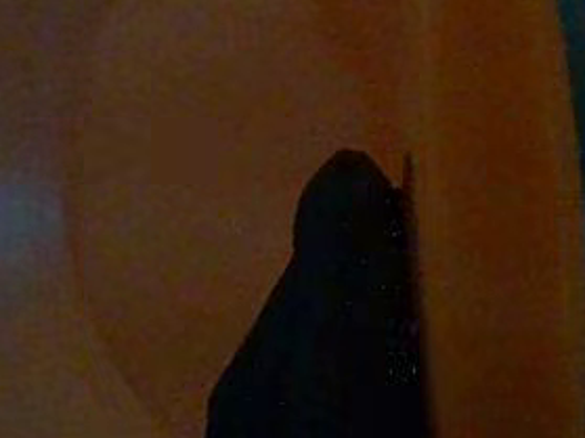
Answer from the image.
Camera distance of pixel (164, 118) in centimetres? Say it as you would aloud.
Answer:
fifteen centimetres
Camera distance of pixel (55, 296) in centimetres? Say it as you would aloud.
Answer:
seventeen centimetres
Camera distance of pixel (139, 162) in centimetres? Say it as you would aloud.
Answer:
fifteen centimetres
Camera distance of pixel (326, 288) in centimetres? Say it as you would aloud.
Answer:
seven centimetres
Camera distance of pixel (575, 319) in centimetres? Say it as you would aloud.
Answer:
six centimetres
